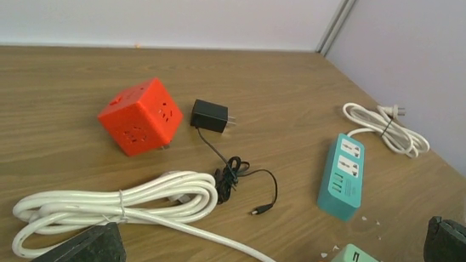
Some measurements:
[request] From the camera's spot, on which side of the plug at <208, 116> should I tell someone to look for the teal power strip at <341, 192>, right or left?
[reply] right
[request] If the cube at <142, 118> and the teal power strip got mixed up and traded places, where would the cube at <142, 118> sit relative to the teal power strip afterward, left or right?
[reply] right
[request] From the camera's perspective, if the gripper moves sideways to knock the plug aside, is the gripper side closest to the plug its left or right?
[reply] left
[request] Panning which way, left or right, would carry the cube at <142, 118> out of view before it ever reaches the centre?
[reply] right
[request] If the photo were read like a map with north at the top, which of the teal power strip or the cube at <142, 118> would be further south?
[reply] the teal power strip
